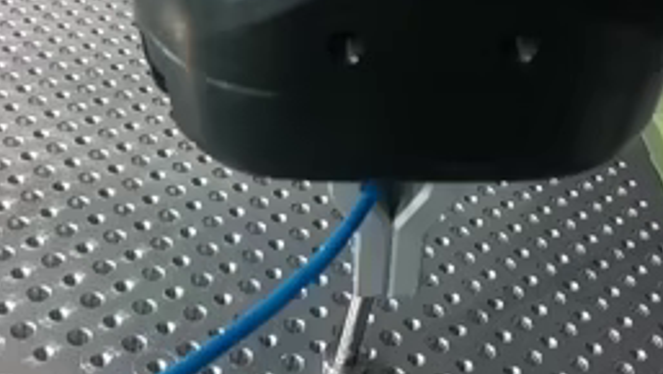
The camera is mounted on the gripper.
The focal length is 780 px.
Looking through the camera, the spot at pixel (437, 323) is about 33 centimetres away.
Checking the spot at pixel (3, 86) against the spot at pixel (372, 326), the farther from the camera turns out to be the spot at pixel (3, 86).
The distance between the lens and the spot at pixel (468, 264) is 37 centimetres.
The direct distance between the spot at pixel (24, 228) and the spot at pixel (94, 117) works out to 10 centimetres.
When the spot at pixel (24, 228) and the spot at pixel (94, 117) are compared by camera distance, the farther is the spot at pixel (94, 117).
